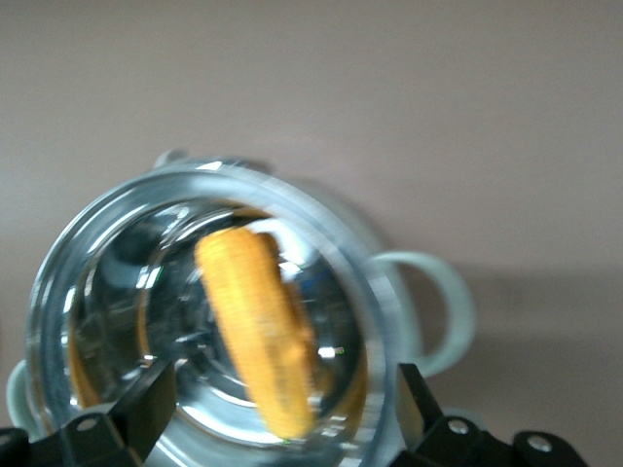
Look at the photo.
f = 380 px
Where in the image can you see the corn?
(x=258, y=326)
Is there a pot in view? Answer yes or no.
yes
